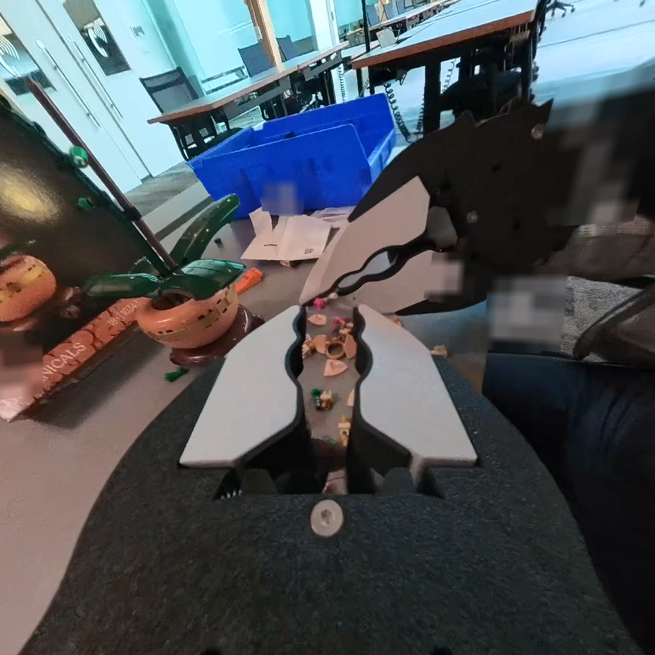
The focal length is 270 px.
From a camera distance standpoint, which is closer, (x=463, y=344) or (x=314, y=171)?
(x=463, y=344)

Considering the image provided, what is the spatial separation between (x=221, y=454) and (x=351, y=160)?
0.395 metres

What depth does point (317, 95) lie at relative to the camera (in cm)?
392.3

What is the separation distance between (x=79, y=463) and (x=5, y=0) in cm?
547.7

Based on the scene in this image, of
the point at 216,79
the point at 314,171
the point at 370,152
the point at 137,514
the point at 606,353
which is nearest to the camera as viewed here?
the point at 137,514

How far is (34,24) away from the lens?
10.125 ft

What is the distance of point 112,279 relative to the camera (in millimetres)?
200

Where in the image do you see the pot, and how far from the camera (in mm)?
[191, 319], 208 mm

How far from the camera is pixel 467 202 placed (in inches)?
5.37

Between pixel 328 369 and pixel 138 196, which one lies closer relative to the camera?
pixel 328 369

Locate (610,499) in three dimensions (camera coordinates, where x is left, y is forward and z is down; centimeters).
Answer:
(-20.8, 20.2, 12.7)

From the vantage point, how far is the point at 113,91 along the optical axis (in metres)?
3.785

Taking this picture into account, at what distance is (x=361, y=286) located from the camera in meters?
0.158

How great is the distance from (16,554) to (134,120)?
5.648 metres

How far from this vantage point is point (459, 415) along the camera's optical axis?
73 millimetres

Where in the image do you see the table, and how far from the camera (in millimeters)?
(70, 443), 238 millimeters

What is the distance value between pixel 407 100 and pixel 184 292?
4571 mm

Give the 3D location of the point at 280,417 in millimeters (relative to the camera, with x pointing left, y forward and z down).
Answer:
(13, 73, 24)

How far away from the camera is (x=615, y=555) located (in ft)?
0.611
